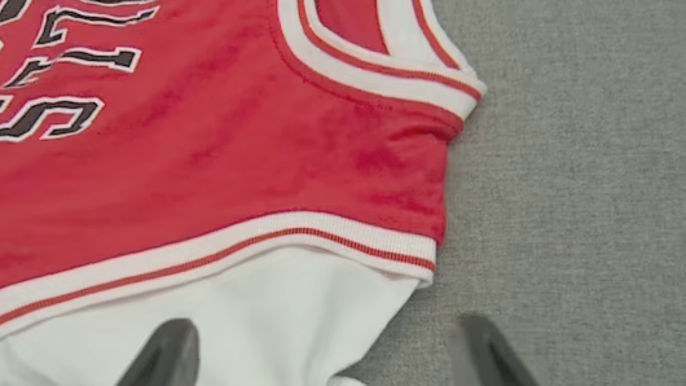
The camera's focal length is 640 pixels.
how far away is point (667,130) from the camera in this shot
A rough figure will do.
Roughly 24 cm.
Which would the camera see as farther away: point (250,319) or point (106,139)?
The farther one is point (106,139).
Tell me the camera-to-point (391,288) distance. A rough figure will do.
I'd say 19 cm.
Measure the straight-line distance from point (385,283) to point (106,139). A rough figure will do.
~13 cm
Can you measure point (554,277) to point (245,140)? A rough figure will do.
I get 12 cm.
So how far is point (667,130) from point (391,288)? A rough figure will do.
Approximately 12 cm.
